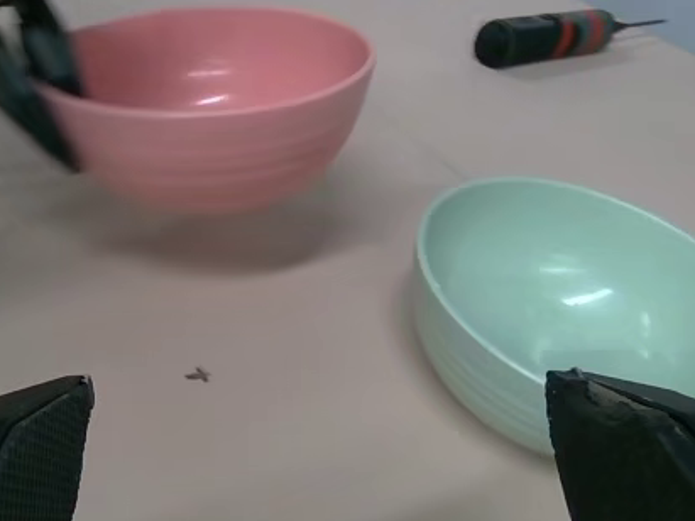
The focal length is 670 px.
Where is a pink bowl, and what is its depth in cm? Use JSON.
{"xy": [208, 95], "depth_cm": 32.7}
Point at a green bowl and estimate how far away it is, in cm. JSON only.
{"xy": [599, 308], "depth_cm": 27.0}
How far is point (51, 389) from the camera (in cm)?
9.3
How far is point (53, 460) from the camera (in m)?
0.084
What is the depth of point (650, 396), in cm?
8.0
